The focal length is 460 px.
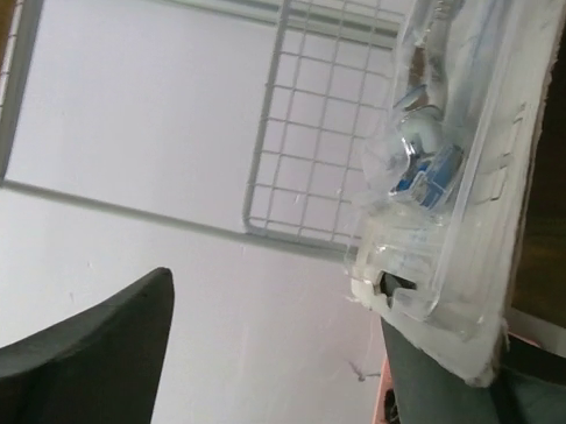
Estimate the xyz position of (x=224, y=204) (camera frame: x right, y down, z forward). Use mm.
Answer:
(-80, -10, 622)

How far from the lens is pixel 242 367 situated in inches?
25.03

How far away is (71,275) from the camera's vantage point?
2.009 feet

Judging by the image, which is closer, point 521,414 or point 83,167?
point 521,414

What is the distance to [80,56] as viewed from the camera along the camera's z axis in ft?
1.960

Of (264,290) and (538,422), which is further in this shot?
(264,290)

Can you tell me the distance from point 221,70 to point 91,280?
1.089 feet

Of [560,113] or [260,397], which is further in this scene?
[260,397]

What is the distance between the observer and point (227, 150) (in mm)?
618

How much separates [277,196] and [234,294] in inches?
5.79

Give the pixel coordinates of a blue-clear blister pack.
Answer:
(462, 152)

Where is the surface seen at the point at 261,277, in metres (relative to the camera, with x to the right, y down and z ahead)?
(-0.030, 0.091, 0.631)

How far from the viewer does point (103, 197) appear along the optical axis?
610mm

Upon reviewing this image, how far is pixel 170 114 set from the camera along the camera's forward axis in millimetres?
610

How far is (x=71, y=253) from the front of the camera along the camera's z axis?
2.004 ft

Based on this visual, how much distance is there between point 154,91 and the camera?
0.607 meters

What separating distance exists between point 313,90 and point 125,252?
1.104ft

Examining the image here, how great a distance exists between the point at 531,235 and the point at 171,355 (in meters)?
0.596
